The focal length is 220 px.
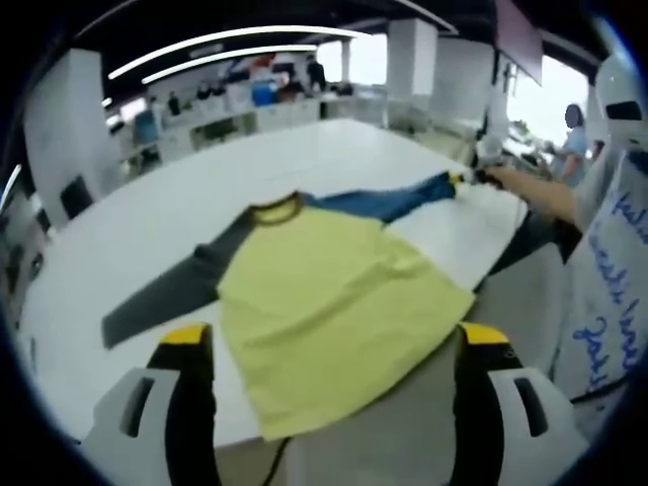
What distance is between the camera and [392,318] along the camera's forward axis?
0.291 m

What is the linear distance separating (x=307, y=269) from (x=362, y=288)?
9.8 cm

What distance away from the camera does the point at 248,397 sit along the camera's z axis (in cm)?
20.0

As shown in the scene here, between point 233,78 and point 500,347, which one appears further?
point 233,78

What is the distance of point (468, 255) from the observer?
38.1 centimetres

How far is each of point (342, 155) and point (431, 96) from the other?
176.17 inches

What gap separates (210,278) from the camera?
33.6 centimetres

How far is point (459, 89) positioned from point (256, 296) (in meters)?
4.979

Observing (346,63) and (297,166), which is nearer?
(297,166)

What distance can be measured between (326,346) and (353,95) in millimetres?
3102

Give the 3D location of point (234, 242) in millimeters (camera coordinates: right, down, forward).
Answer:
(-197, 11, 405)

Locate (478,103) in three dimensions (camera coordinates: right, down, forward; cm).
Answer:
(290.8, -264.6, 291.3)

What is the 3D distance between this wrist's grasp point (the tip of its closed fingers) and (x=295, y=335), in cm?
17.4

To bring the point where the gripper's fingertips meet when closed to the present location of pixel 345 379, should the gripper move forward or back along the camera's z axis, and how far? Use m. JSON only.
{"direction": "forward", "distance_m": 0.102}

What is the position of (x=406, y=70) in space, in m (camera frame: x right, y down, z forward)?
(1.445, -3.225, 3.058)

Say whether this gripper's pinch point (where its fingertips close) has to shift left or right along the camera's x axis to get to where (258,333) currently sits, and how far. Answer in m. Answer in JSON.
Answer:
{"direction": "left", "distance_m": 0.098}

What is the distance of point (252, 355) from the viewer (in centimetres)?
24.0

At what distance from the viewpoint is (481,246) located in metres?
0.399

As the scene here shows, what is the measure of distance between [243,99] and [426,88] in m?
3.494

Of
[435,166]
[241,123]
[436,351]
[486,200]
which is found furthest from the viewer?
[241,123]

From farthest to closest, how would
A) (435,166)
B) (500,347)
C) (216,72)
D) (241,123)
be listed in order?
(216,72)
(241,123)
(435,166)
(500,347)

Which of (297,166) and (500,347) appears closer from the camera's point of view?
(500,347)

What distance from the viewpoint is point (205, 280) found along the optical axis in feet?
1.092

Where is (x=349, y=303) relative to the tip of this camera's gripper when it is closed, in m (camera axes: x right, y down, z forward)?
(0.029, 0.048, 0.187)

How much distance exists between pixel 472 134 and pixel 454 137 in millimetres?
2269

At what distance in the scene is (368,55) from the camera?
367.7 cm

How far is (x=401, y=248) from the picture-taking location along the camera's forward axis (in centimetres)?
38.9
